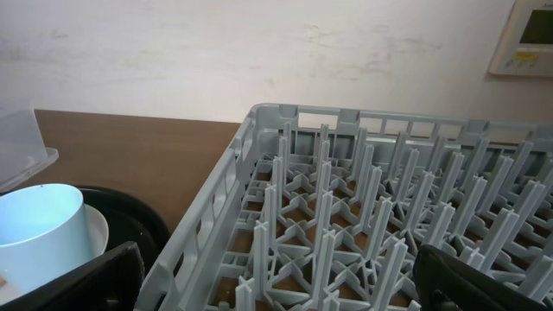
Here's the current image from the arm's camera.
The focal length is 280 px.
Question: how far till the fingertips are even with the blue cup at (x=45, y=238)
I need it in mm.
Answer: 91 mm forward.

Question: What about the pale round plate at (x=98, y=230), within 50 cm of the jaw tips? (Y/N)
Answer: Y

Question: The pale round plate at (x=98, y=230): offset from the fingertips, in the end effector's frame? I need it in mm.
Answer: Move 194 mm left, 131 mm down and 171 mm forward.

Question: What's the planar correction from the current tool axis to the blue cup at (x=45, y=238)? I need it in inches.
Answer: Aligning the claw with the blue cup at (x=45, y=238) in gripper coordinates takes 6.8 in left and 2.9 in down.

